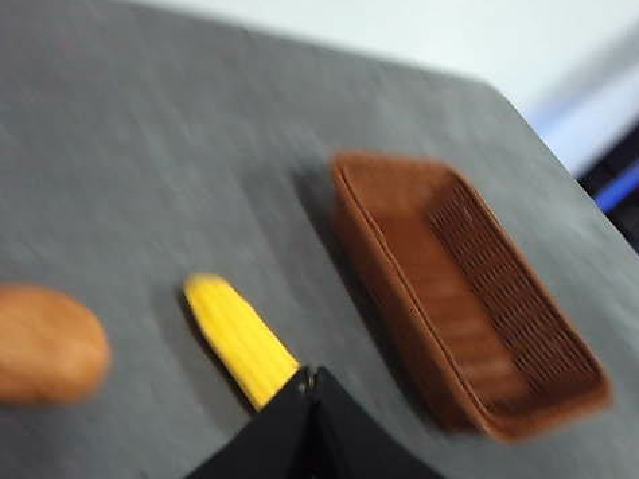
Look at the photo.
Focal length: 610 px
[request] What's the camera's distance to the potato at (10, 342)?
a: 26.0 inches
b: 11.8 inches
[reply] b
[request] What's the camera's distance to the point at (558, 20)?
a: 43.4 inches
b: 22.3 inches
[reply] a
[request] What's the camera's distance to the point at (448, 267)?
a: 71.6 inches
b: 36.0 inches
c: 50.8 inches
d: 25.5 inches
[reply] d
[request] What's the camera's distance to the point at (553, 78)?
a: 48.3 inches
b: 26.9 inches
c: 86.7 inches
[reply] a
